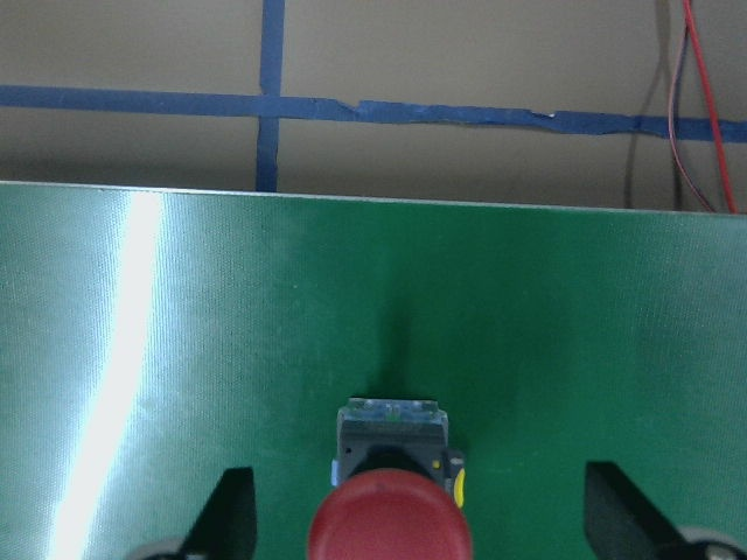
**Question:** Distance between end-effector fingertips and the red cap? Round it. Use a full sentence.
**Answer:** Measured from the fingertips, the red cap is 0.02 m away.

